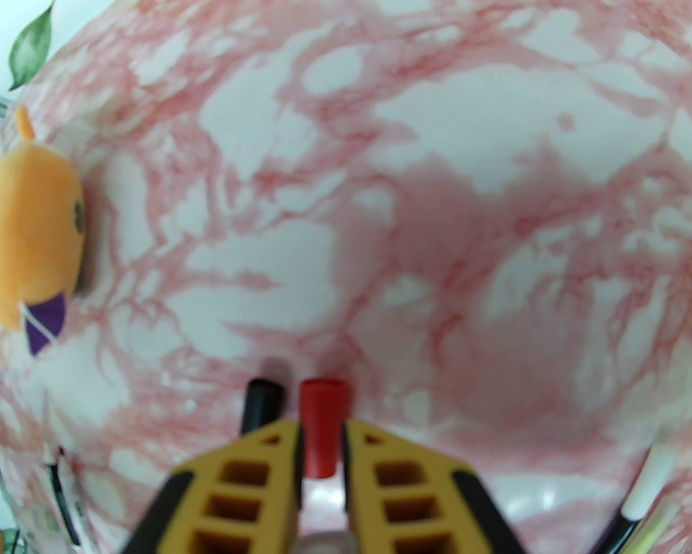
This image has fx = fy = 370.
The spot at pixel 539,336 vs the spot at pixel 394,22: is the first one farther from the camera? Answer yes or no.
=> no
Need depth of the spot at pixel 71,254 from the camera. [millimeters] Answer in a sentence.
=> The spot at pixel 71,254 lies at roughly 158 millimeters from the camera.
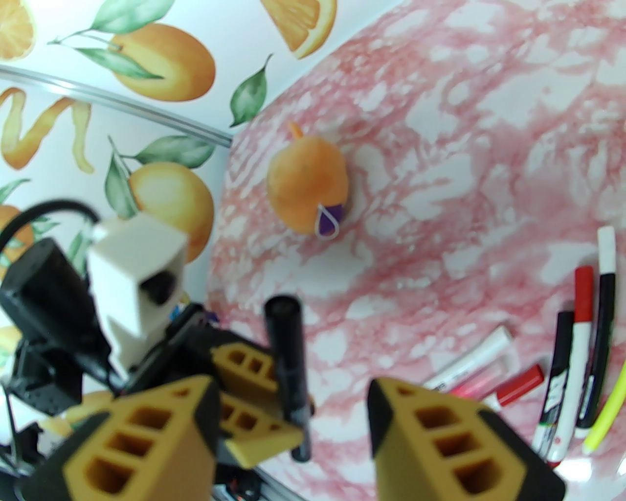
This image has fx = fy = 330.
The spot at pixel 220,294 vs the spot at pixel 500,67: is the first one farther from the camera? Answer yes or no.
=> yes
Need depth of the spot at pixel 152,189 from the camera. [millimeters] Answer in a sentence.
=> The spot at pixel 152,189 lies at roughly 779 millimeters from the camera.
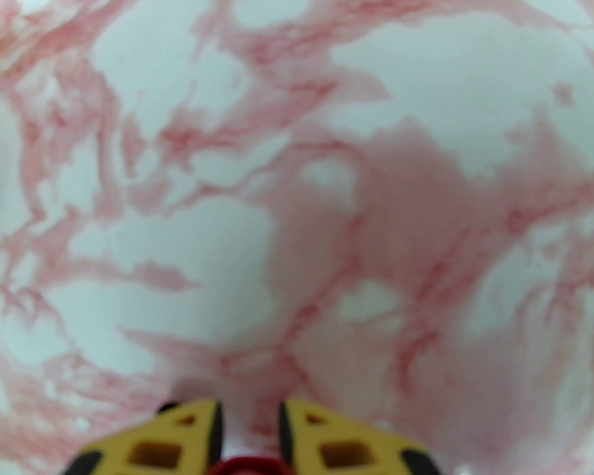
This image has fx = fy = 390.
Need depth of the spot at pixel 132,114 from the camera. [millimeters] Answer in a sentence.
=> The spot at pixel 132,114 lies at roughly 118 millimeters from the camera.
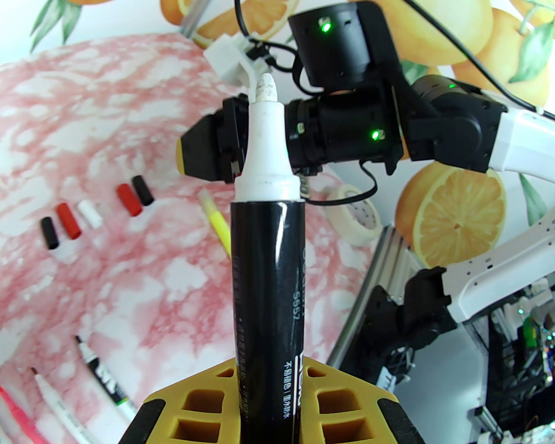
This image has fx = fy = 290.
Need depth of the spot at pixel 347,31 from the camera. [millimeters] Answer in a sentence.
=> The spot at pixel 347,31 lies at roughly 153 millimeters from the camera.
